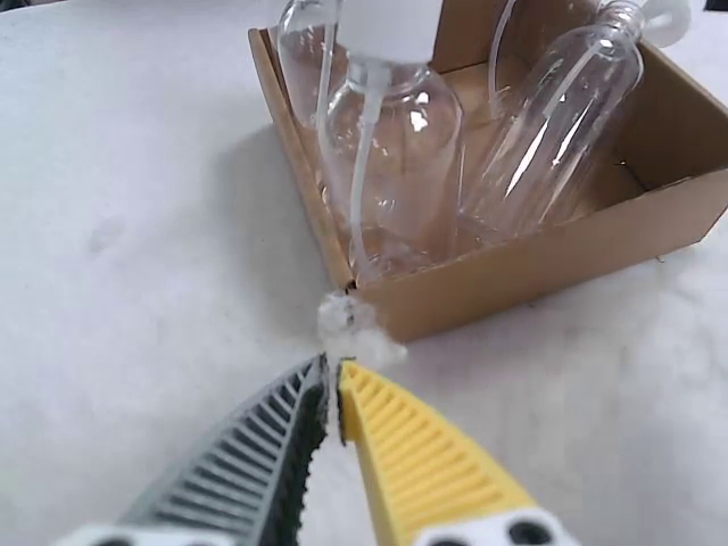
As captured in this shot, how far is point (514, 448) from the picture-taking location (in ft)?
0.572

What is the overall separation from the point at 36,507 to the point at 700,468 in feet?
0.725

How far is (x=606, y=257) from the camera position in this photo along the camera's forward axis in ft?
0.656

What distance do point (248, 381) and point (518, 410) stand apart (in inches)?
3.93

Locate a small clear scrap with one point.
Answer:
(347, 322)

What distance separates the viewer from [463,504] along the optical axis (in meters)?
0.084

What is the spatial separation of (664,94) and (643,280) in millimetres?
73

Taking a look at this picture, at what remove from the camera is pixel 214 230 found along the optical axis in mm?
243

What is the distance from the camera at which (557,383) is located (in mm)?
186

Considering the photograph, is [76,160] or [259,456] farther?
[76,160]

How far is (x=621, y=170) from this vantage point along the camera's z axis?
0.784ft

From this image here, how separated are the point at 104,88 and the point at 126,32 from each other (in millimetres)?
64

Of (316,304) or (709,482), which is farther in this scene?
(316,304)

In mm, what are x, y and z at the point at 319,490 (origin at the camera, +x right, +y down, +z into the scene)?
(-15, 72, 171)

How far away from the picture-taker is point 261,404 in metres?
0.109

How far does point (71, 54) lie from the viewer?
34.5 centimetres

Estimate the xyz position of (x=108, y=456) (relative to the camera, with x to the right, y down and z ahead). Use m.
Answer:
(-0.091, 0.065, 0.183)
